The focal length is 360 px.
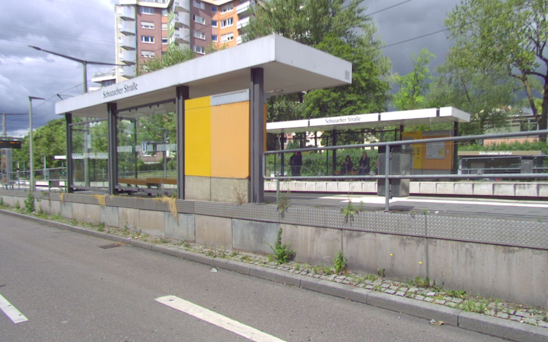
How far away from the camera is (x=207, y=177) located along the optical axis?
23.6 feet

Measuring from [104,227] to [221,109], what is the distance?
5735 millimetres

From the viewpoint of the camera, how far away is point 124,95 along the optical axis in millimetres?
9326

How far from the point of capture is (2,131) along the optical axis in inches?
1857

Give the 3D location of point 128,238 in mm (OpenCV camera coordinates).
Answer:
(-3390, 1524, 8541)

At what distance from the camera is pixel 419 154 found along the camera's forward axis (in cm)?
1506

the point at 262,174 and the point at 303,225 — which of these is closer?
the point at 303,225

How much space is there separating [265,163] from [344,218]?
1835mm

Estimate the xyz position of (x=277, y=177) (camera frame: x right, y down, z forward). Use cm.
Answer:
(5, 11, 596)

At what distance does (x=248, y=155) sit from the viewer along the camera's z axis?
637cm

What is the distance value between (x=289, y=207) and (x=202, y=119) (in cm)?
282

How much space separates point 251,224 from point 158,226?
313cm

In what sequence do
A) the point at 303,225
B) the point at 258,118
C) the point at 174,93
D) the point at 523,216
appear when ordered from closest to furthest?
the point at 523,216 → the point at 303,225 → the point at 258,118 → the point at 174,93

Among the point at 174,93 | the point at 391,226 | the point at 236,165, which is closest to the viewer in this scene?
the point at 391,226

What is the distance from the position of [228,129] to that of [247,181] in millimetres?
1063

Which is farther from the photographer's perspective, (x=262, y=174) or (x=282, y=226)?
(x=262, y=174)

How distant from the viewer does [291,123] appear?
1741 centimetres

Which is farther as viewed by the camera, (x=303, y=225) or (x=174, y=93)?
(x=174, y=93)

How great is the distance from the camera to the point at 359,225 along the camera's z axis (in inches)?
189

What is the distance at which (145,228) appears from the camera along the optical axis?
8.82m

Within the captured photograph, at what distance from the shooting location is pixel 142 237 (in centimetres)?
852

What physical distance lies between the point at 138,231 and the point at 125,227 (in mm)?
771

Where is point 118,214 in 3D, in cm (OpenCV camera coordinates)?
(-419, 113, 991)
